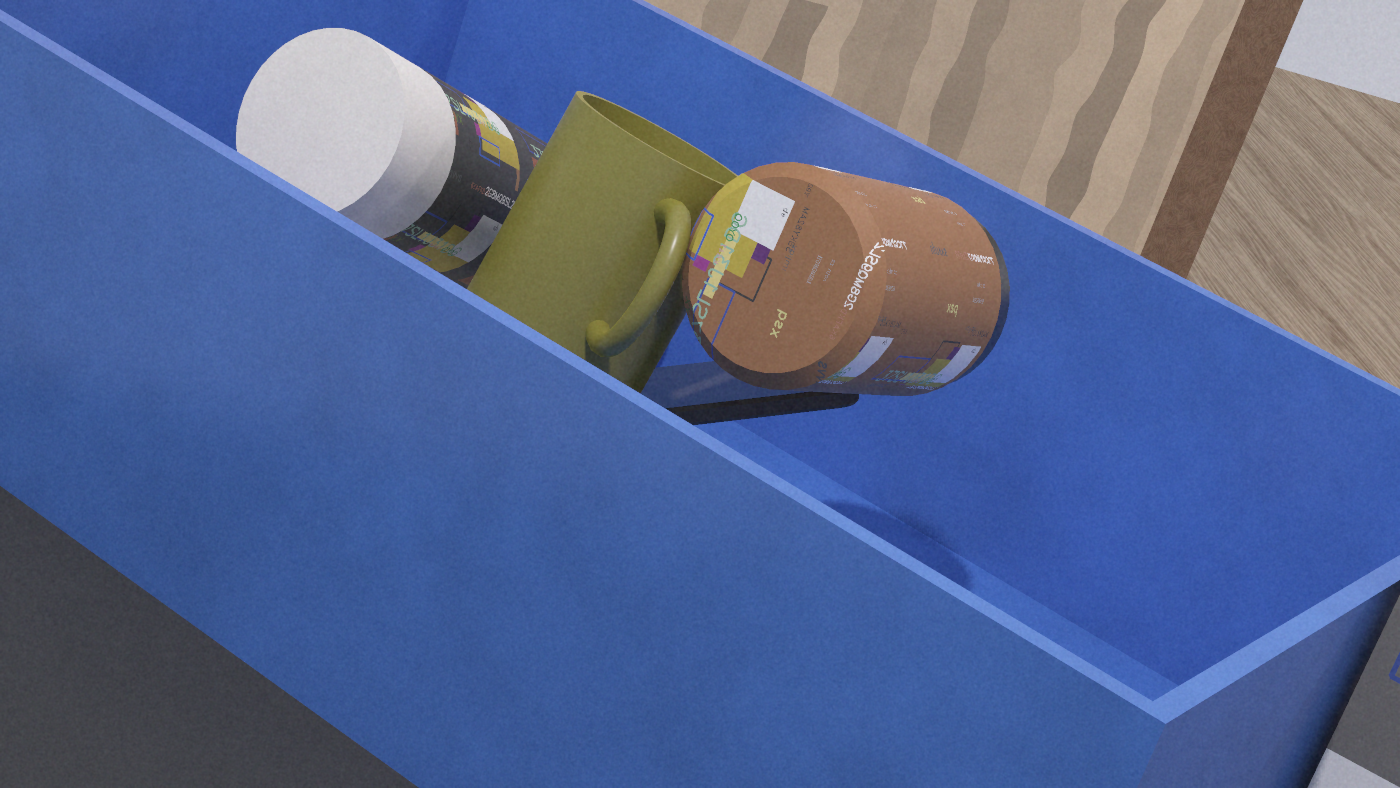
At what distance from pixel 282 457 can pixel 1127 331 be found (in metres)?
0.417

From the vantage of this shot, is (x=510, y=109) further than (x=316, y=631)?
Yes

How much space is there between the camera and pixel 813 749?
0.828 meters

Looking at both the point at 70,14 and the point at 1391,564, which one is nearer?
the point at 1391,564

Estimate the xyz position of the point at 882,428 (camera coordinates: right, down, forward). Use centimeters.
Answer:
(8.6, 1.6, 125.4)

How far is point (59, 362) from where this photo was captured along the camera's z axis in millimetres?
992

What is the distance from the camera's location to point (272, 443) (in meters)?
0.937

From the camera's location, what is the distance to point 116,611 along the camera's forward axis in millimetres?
965

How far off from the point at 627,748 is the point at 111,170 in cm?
28.9

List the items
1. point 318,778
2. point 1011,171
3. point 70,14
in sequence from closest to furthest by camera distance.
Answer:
1. point 318,778
2. point 70,14
3. point 1011,171

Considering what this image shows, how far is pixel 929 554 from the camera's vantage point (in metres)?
1.232

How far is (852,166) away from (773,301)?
0.918 ft

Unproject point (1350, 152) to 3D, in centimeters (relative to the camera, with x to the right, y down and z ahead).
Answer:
(133.7, -49.6, 544.3)

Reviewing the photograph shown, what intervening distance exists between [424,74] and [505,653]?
0.874ft

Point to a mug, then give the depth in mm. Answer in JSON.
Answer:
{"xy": [603, 238], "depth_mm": 1018}

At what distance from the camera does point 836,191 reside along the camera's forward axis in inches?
38.04

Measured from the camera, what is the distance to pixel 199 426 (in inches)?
37.64

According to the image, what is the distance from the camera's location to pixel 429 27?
1.337 m
